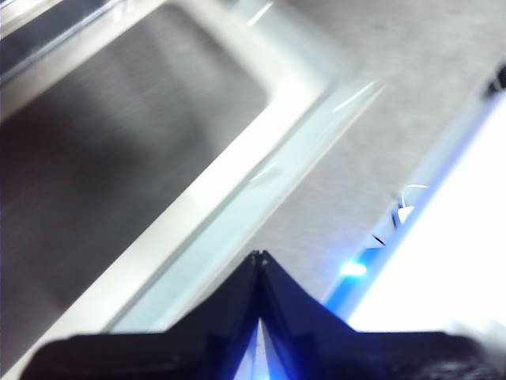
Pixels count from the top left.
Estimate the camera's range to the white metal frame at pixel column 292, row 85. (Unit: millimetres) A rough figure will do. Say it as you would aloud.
three hundred six millimetres
